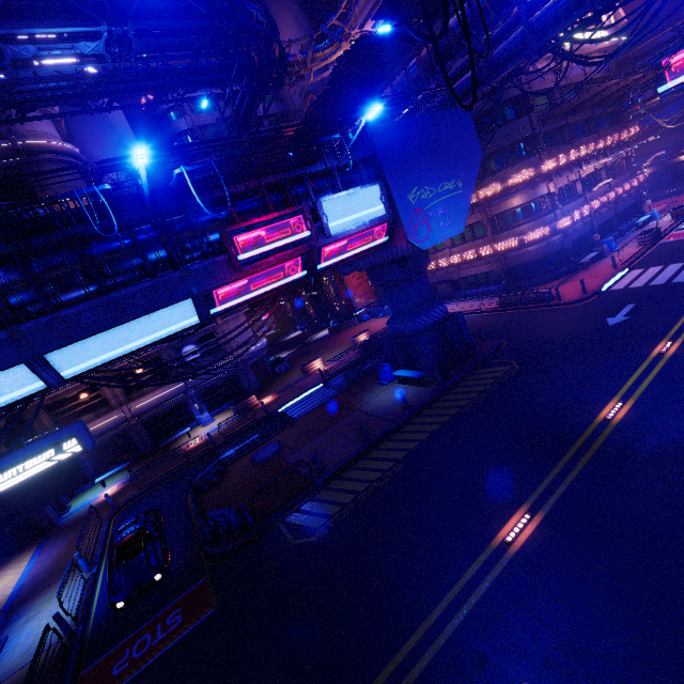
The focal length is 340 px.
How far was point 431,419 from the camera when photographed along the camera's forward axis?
16.7 m

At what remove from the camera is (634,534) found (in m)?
8.23

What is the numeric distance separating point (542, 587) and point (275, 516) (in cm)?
982

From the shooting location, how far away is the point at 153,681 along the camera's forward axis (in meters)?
9.67

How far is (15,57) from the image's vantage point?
563 inches

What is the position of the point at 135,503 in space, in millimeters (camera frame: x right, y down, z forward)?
(-12916, 10112, 21359)

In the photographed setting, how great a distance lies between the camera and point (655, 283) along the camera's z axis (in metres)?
21.0

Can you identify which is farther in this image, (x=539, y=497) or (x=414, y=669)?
(x=539, y=497)

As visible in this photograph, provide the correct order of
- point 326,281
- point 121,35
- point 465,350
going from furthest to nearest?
point 326,281
point 465,350
point 121,35

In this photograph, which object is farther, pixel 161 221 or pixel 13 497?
pixel 161 221

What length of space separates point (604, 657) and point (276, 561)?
9.36 meters

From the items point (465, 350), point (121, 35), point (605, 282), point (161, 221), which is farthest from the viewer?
point (605, 282)

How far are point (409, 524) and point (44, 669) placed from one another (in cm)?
1314

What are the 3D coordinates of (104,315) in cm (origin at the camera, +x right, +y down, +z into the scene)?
(-755, -83, 1085)

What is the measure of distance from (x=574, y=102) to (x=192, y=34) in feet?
85.4

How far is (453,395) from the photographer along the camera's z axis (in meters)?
18.0

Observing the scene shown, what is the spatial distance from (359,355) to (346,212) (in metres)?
18.4

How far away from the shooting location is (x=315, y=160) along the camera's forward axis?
14133 millimetres

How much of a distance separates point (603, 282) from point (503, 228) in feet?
29.8

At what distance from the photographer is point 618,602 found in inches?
281

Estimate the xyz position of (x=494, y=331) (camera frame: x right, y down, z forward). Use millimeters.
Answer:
(10813, -721, 24281)

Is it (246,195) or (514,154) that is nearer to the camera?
(246,195)

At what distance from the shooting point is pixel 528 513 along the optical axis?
32.1ft
